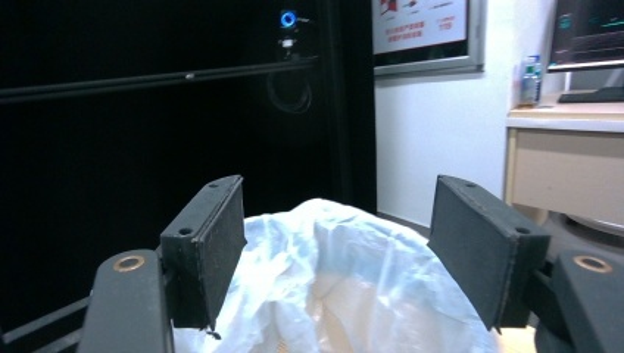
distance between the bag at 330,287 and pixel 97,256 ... 47.8 in
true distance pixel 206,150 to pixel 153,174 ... 9.1 in
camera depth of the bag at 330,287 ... 10.4 in
